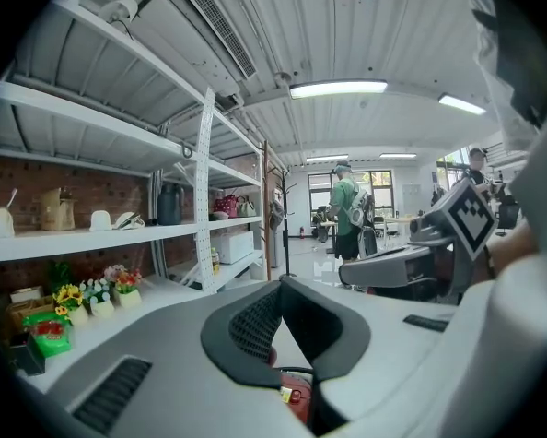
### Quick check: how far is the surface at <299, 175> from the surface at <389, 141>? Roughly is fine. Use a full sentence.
The surface at <299, 175> and the surface at <389, 141> sit about 3.3 metres from each other.

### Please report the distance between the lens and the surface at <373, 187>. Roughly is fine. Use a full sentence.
The distance from the camera to the surface at <373, 187> is 4.9 metres.

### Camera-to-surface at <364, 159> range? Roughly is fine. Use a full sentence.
The estimated depth of the surface at <364, 159> from the camera is 4.5 metres.

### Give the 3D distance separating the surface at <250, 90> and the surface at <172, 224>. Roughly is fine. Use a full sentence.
The distance of the surface at <250, 90> from the surface at <172, 224> is about 2.1 metres.

